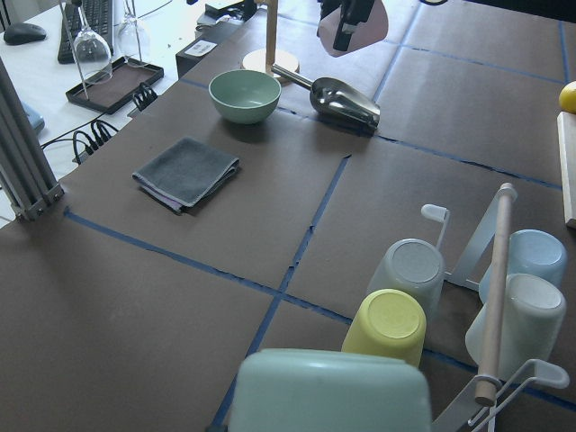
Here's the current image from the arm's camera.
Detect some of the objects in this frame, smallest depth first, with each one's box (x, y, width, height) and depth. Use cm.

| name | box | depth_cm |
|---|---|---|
| yellow cup | [342, 289, 85, 78] | 38.9 |
| white cup | [465, 274, 101, 106] | 39.9 |
| white cup | [479, 230, 88, 72] | 46.5 |
| gray folded cloth | [132, 137, 107, 75] | 71.1 |
| green bowl | [209, 69, 73, 55] | 83.8 |
| metal scoop | [272, 64, 108, 65] | 84.3 |
| wooden stand | [241, 0, 59, 81] | 100.1 |

